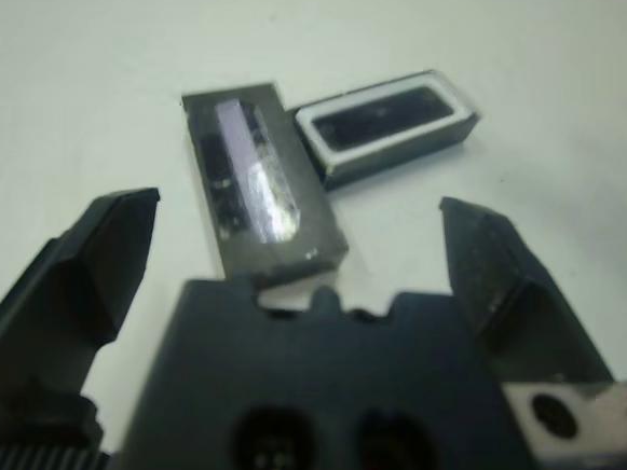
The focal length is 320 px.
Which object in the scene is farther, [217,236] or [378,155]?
[378,155]

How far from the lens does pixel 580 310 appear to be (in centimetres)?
16.2

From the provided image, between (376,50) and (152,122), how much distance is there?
0.566ft

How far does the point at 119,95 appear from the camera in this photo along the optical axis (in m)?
0.192

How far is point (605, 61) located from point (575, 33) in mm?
41

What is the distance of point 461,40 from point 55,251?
1.028ft

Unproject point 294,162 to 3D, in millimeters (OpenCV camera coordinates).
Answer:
(-10, -36, 155)

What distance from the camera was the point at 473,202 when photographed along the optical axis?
186 mm

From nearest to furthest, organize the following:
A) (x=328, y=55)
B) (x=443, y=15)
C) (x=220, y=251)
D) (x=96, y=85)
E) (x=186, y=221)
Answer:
(x=220, y=251) < (x=186, y=221) < (x=96, y=85) < (x=328, y=55) < (x=443, y=15)

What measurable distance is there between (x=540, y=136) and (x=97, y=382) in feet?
0.938

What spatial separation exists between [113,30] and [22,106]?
8.8 centimetres

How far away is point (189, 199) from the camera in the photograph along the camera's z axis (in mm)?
164

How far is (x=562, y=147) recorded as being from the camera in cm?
21.8

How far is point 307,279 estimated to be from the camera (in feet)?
0.497

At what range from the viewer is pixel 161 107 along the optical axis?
7.54 inches

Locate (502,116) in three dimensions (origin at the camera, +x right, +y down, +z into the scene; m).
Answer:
(0.131, -0.082, 0.224)

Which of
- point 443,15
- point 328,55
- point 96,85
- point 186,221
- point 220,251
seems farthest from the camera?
point 443,15

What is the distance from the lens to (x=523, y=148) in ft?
0.696

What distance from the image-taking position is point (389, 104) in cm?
18.6

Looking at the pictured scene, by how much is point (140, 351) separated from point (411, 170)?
6.60 inches

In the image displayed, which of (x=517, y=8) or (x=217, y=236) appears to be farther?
(x=517, y=8)

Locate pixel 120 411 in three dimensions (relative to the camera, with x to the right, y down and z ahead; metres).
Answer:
(-0.073, 0.067, 0.118)
